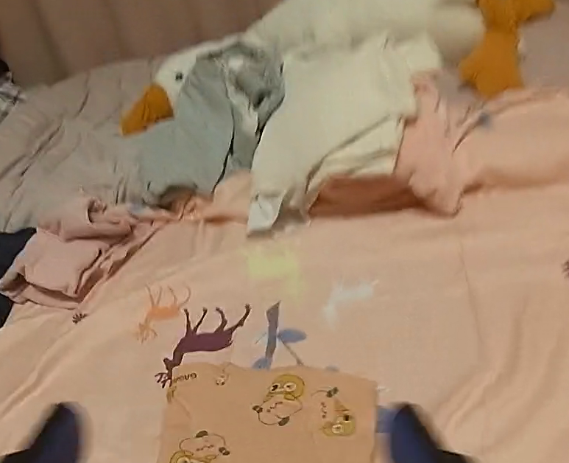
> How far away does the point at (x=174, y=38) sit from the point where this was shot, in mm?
It's roughly 1326 mm from the lens.
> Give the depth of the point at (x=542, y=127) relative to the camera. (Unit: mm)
That's 560 mm.
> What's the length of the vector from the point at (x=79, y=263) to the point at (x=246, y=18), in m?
Roughly 0.995 m in a straight line.
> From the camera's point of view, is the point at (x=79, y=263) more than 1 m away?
No
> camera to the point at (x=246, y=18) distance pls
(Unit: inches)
Roughly 50.2 in.
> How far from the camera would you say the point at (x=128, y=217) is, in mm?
About 664 mm from the camera.
